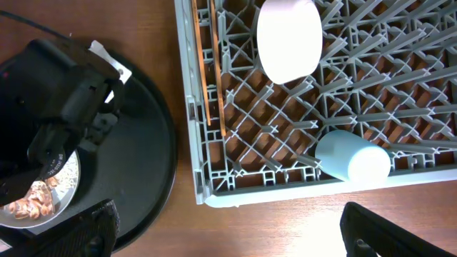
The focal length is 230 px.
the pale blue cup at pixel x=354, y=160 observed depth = 11.7 inches
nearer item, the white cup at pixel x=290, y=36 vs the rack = The white cup
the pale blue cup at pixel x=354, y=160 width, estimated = 2.5 inches
